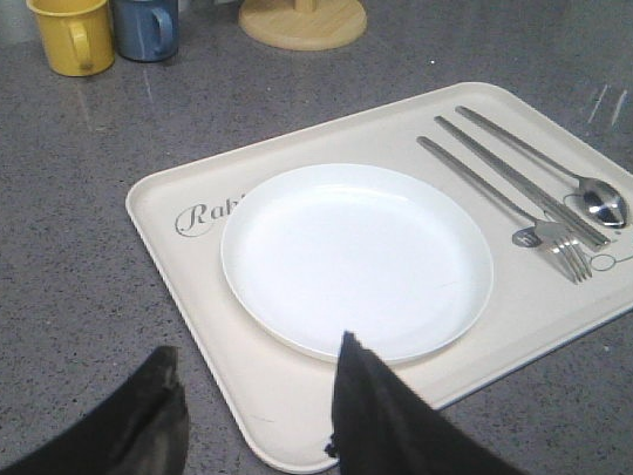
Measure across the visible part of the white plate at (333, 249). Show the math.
True span ≈ 18.2 cm
Edge pixels: (222, 257), (492, 267)
Span in the image = √((492 − 222)² + (267 − 257)²) = 270 px
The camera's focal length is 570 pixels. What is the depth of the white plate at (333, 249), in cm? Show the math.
Distance from the camera = focal length × true span / span in the image = 570 × 18.2 / 270 = 38.4 cm
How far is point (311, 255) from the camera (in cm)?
41.1
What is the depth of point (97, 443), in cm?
8.0
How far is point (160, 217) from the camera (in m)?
0.437
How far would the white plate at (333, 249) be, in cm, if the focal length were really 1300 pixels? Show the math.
Distance from the camera = focal length × true span / span in the image = 1300 × 18.2 / 270 = 87.6 cm
